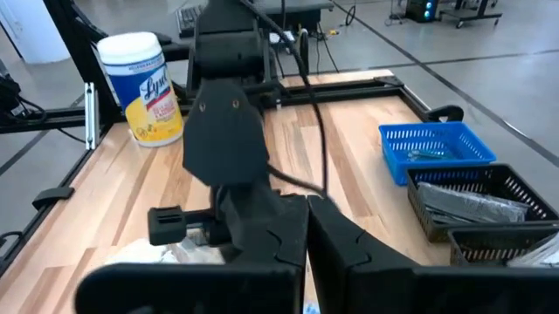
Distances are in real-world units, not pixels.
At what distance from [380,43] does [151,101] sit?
3.661 meters

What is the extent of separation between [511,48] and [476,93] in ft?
4.429

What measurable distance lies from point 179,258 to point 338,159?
0.320m

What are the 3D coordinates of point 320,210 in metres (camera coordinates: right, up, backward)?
(0.013, -0.016, -0.088)

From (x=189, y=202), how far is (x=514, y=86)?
10.271 feet

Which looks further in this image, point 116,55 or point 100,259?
point 116,55

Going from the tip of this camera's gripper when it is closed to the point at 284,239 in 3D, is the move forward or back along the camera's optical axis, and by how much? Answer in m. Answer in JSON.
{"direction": "back", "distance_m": 0.040}

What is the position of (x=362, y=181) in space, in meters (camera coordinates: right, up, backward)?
(0.143, -0.041, -0.484)

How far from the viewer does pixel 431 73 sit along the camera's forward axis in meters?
2.820

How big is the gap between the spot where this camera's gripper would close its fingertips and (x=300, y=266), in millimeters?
50

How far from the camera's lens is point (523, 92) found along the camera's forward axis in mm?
2428

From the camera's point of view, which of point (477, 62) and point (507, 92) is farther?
point (477, 62)

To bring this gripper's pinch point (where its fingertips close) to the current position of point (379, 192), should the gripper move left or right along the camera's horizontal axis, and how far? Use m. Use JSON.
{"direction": "right", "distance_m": 0.153}

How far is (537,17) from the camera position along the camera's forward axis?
3.926 meters

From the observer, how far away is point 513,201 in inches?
15.12

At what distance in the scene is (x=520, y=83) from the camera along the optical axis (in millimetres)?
2556

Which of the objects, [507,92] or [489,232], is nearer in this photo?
[489,232]

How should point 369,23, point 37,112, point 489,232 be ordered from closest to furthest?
point 489,232
point 37,112
point 369,23

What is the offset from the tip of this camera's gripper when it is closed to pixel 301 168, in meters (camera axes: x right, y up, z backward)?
(0.030, -0.001, -0.412)

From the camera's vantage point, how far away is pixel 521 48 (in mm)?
3169

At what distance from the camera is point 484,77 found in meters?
2.687

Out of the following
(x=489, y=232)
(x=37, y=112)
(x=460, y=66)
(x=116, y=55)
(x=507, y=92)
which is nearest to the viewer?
(x=489, y=232)

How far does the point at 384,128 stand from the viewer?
1.698 ft

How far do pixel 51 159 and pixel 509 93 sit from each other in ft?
12.121

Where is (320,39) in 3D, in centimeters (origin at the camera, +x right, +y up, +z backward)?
(54.9, 156.3, -373.6)

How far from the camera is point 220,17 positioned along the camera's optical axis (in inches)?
10.73

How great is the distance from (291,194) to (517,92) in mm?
2908
